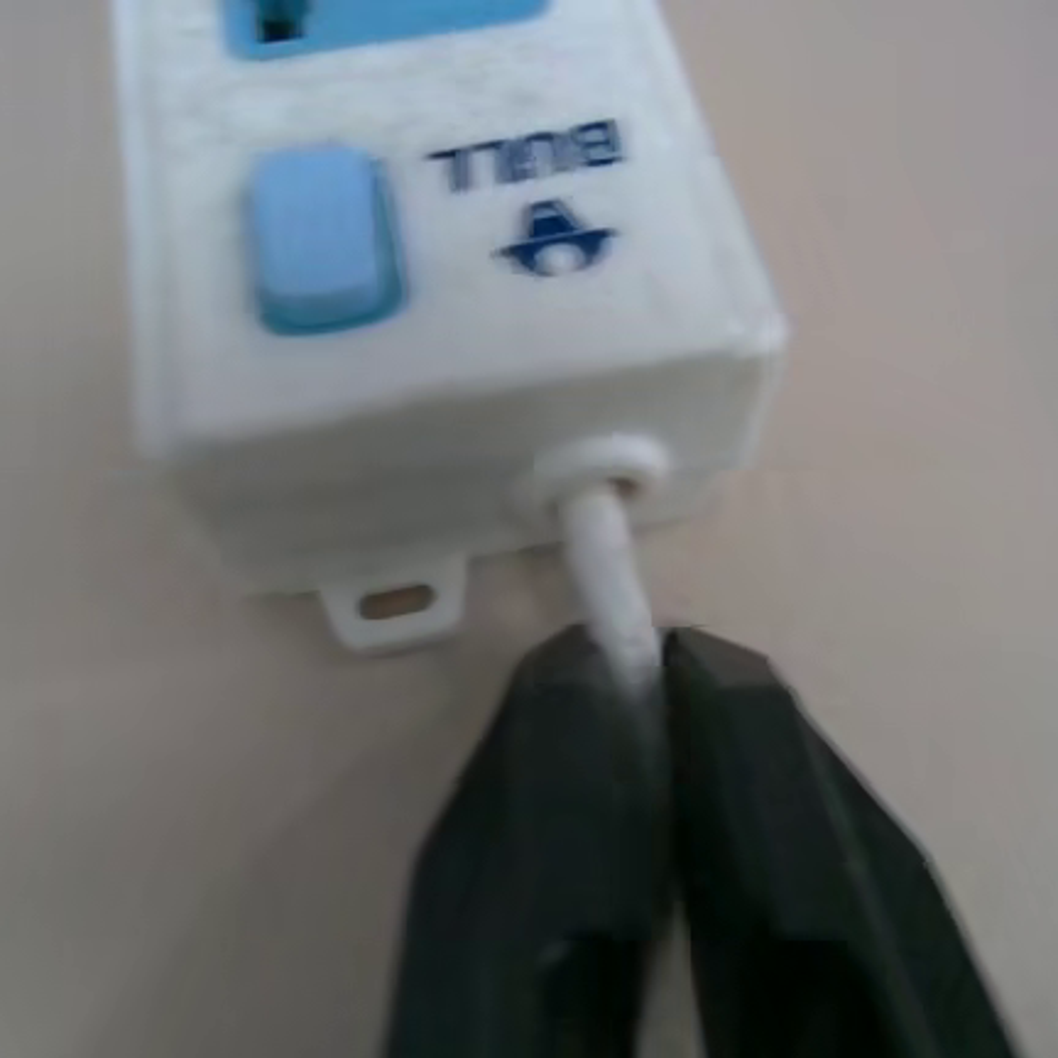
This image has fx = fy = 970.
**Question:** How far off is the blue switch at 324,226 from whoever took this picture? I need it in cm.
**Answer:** Estimated at 9.0 centimeters.

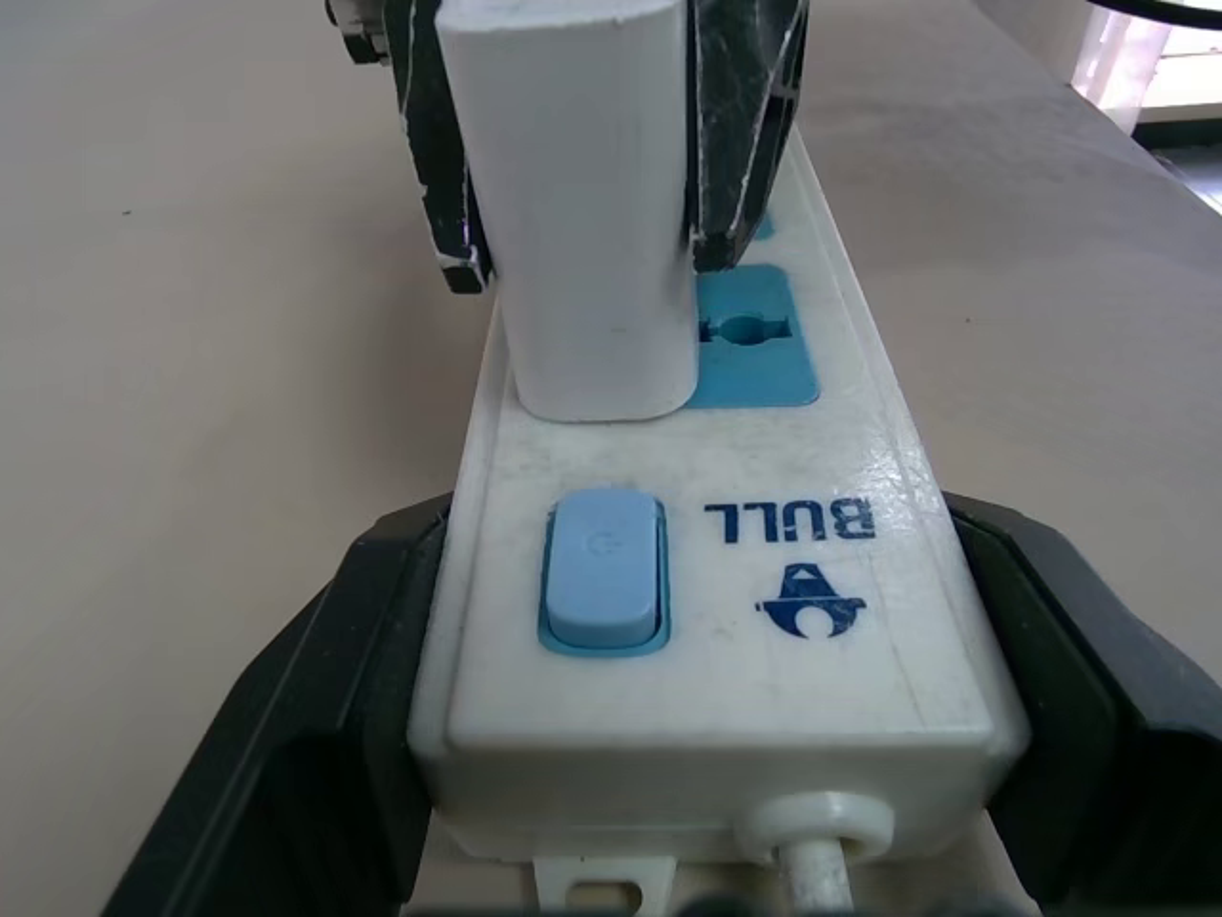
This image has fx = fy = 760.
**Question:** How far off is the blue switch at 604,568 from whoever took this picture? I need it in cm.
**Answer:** Estimated at 7.6 centimeters.

